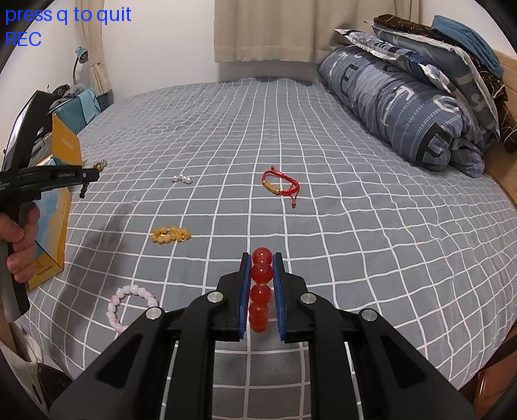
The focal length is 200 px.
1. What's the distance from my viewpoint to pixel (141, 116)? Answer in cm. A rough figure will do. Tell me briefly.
Pixel (141, 116) lies at roughly 76cm from the camera.
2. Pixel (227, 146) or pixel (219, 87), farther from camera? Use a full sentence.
Seen from the camera, of pixel (227, 146) and pixel (219, 87) the further one is pixel (219, 87).
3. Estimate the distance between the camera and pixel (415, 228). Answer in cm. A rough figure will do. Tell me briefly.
The camera sees pixel (415, 228) at a depth of 25cm.
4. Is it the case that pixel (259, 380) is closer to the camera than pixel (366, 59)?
Yes
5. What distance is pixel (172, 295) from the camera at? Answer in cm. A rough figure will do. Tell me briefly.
The camera depth at pixel (172, 295) is 19cm.
